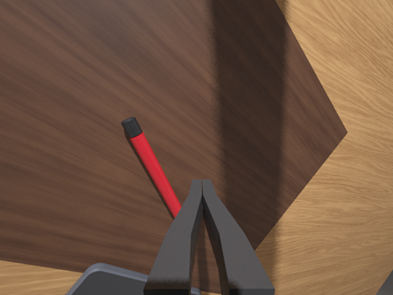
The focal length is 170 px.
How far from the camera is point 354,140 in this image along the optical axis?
9.76 inches

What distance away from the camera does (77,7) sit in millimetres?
100

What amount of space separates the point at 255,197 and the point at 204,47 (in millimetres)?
176

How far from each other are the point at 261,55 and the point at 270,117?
61mm

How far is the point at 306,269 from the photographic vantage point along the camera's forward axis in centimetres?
32.9

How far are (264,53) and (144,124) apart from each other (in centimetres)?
12.6

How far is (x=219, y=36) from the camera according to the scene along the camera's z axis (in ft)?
0.440

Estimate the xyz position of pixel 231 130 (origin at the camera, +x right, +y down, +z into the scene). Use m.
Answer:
(0.035, -0.017, 0.166)

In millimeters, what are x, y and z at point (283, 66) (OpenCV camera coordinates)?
(86, -80, 164)

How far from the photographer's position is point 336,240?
0.336 metres

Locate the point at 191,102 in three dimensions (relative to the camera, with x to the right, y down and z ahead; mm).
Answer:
(-5, -39, 142)

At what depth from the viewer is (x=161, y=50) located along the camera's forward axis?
123 mm

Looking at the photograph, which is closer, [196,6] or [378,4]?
[196,6]

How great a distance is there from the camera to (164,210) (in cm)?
16.7

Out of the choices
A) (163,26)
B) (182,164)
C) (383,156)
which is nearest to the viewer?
(163,26)

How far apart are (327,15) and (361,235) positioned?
1.498 ft

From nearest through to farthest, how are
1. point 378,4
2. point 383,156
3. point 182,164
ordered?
1. point 182,164
2. point 378,4
3. point 383,156

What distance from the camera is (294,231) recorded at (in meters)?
0.267

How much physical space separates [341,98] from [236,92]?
15.4 cm

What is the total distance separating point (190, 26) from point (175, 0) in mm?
18

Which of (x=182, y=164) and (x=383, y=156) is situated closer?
(x=182, y=164)

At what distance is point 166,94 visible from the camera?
0.133 m

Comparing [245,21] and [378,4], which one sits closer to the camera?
[245,21]
